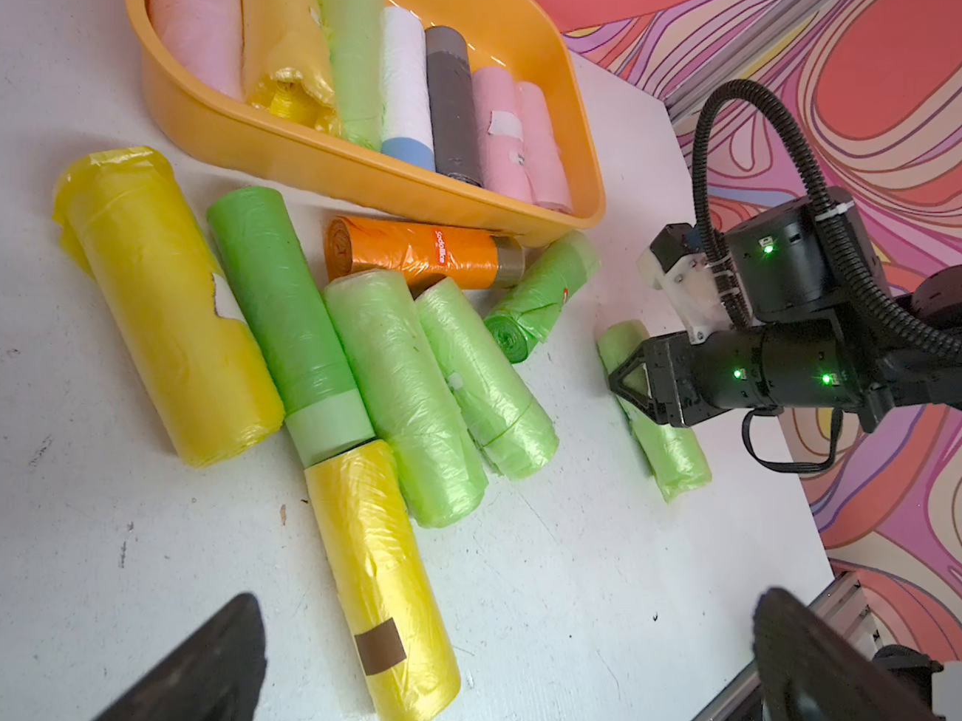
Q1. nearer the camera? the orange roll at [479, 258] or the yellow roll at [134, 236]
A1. the yellow roll

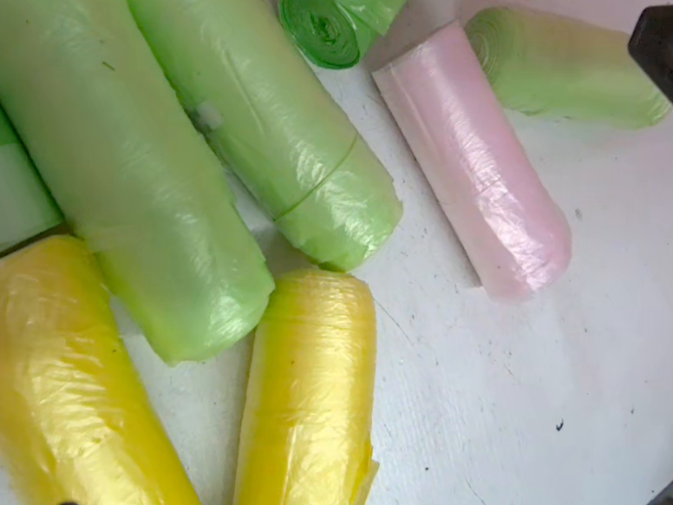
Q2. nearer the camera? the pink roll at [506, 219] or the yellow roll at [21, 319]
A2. the yellow roll

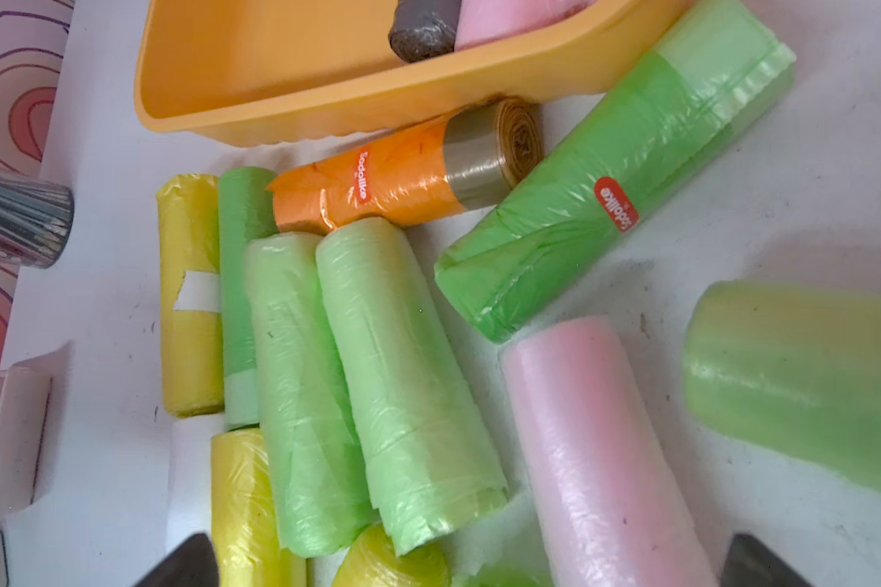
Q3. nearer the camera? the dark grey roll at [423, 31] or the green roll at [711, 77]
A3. the green roll

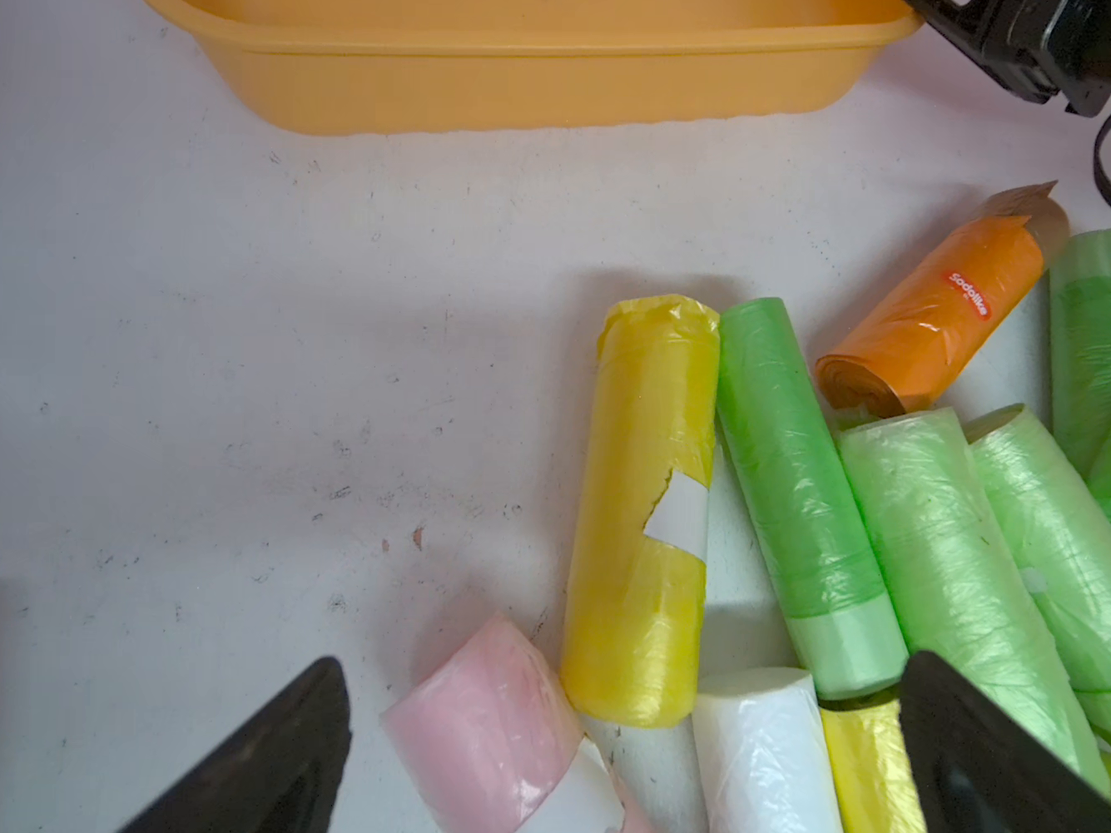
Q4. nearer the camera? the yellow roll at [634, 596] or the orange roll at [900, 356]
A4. the yellow roll

